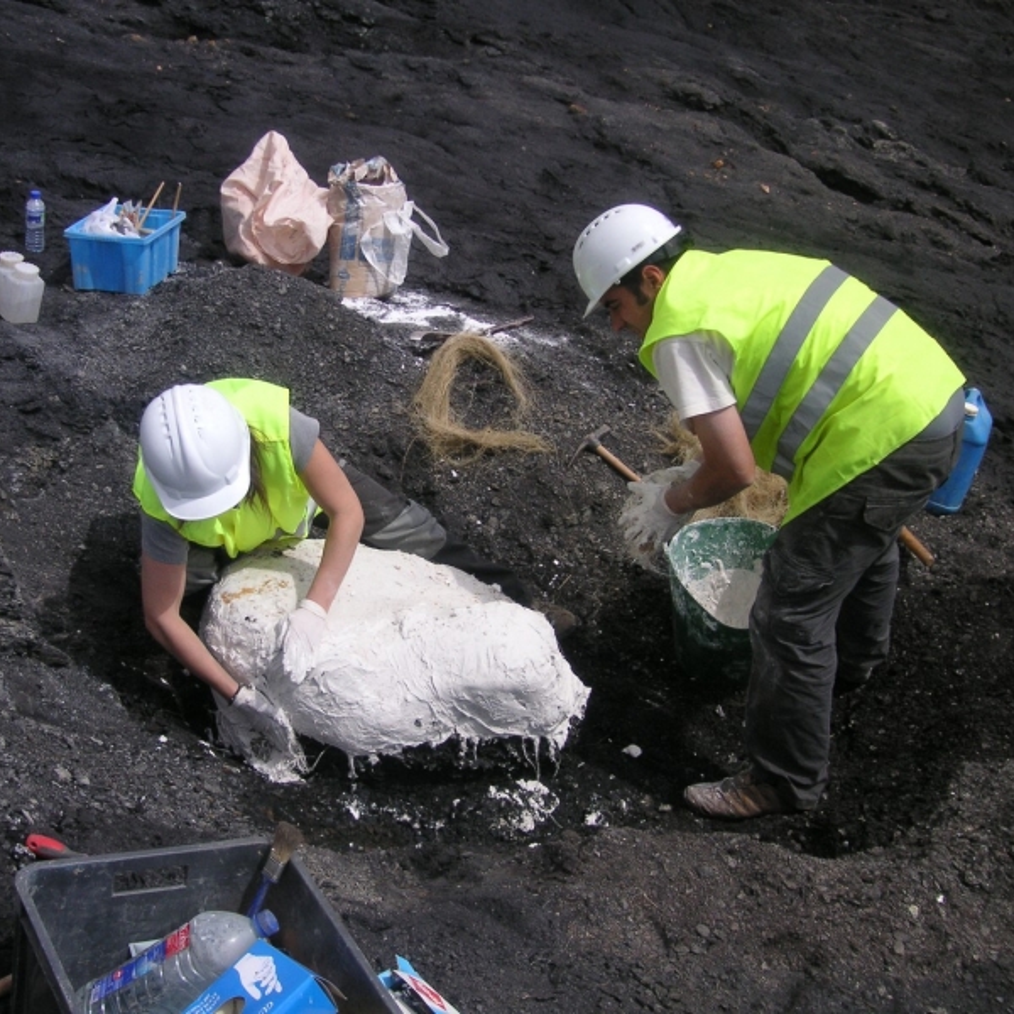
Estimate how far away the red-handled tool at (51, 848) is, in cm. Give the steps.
Edge pixels: (26, 837), (82, 856)
Real size across the line of sight ~ 12.2 cm
Size in the image = sqrt((82 - 26)**2 + (856 - 837)**2) = 59 px
Focal length ~ 1120 px
Depth = focal length * real size / size in the image = 1120 * 12.2 / 59 = 231.6 cm
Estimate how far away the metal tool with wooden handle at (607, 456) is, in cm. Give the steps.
Edge pixels: (569, 460), (640, 480)
Real size across the line of sight ~ 28.3 cm
Size in the image = sqrt((640 - 569)**2 + (480 - 460)**2) = 74 px
Depth = focal length * real size / size in the image = 1120 * 28.3 / 74 = 428.3 cm
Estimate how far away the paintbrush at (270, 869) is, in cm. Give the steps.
Edge pixels: (286, 821), (253, 917)
Real size across the line of sight ~ 19.0 cm
Size in the image = sqrt((286 - 253)**2 + (917 - 821)**2) = 102 px
Depth = focal length * real size / size in the image = 1120 * 19.0 / 102 = 208.6 cm
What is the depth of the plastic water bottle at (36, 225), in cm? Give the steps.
Edge pixels: (36, 188), (35, 254)
Real size across the line of sight ~ 28.2 cm
Size in the image = sqrt((36 - 35)**2 + (254 - 188)**2) = 66 px
Depth = focal length * real size / size in the image = 1120 * 28.2 / 66 = 478.5 cm
